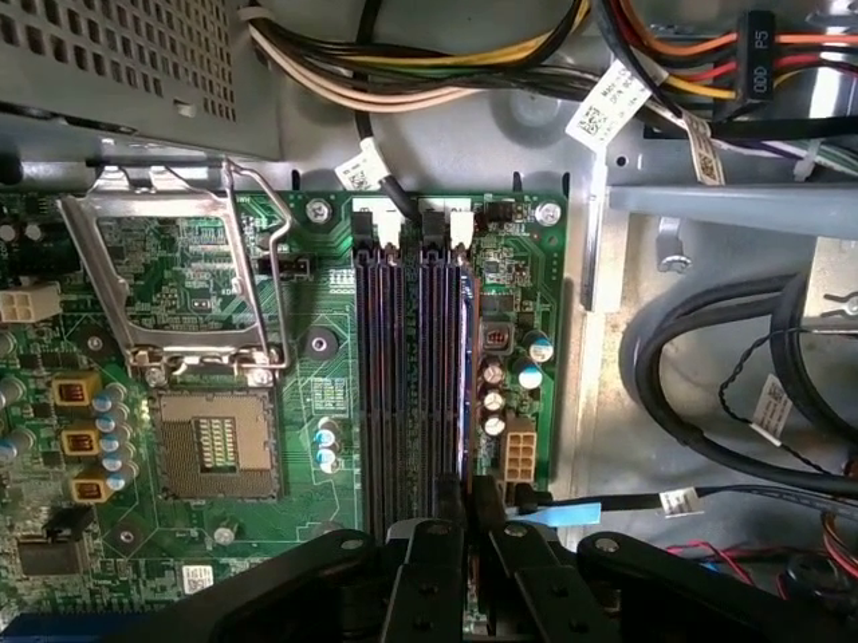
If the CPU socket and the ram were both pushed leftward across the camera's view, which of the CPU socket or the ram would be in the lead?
the CPU socket
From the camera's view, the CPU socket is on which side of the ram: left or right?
left
